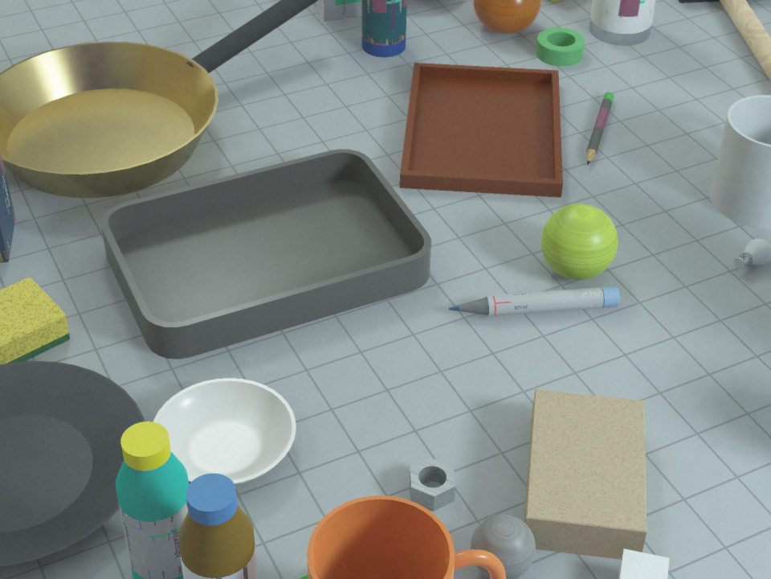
The bowl at (228, 429) lies at a distance from the pan at (115, 110) of about 47 centimetres.
Seen from the camera, the ball at (579, 241) lies at a depth of 108 centimetres.
The pan at (115, 110) appears at a camera distance of 132 centimetres.
